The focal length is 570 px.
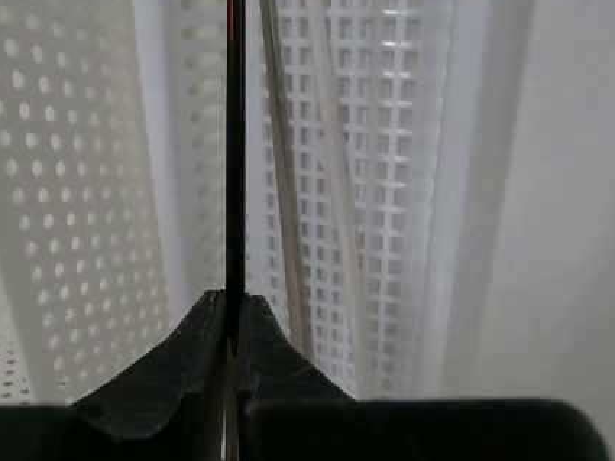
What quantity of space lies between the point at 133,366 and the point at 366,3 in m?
0.142

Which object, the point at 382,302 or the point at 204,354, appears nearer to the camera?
the point at 204,354

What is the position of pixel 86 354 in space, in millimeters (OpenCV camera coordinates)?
(-85, 48, 208)

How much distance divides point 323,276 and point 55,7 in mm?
137

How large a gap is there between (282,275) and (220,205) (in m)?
0.043

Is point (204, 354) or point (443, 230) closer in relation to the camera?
point (204, 354)

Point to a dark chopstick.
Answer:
[230, 107]

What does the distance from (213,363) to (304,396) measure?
28mm

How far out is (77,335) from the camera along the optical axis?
0.664 ft

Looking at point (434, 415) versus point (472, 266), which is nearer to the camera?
point (434, 415)

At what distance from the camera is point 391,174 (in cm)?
20.3

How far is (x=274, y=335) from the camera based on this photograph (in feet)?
0.359

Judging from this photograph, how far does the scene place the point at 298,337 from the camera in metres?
0.248

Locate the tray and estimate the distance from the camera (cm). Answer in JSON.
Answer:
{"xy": [410, 107], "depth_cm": 19.2}

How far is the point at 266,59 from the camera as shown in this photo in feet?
0.666

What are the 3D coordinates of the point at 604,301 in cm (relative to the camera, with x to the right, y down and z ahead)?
(9.8, 2.4, 19.5)

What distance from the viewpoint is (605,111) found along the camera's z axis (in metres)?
0.174

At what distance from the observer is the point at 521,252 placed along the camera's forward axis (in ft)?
0.654

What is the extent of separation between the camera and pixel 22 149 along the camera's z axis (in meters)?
0.167
